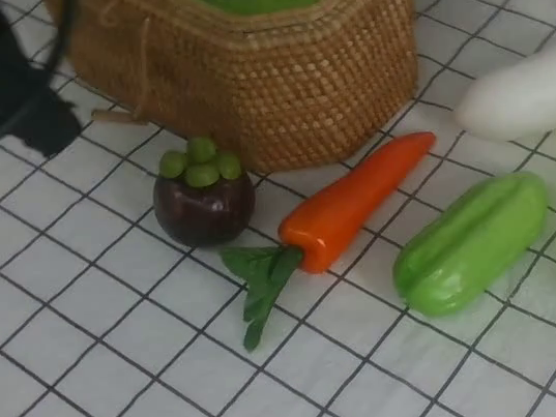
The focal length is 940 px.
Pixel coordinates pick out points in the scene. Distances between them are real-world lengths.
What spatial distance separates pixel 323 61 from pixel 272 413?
0.698ft

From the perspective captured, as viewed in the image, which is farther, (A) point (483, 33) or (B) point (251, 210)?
(A) point (483, 33)

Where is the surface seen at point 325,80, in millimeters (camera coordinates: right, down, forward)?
(30, -80, 585)

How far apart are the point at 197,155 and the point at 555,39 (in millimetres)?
295

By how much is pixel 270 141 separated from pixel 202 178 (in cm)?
6.1

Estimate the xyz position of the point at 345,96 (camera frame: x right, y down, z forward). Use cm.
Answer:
(4.3, -7.2, 60.5)

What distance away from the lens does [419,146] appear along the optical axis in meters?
0.621

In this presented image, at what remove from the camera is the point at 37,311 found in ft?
1.975

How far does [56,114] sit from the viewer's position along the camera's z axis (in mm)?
462

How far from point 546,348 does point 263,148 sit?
225mm

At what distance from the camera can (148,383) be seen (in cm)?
55.5

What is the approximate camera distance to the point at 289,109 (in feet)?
1.954

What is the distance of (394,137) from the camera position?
633 mm

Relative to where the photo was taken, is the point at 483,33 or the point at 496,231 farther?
the point at 483,33

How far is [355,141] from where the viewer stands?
2.108ft

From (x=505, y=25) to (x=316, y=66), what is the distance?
216 mm

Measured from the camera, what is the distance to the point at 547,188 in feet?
1.889

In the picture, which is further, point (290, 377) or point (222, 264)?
point (222, 264)

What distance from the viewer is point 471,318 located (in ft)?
1.811

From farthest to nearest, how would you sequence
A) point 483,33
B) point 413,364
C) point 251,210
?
point 483,33, point 251,210, point 413,364

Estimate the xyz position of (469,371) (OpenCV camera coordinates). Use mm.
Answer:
(110, 94, 528)

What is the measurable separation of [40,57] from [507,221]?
41.6 cm

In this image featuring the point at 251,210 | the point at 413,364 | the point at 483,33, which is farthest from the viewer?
the point at 483,33
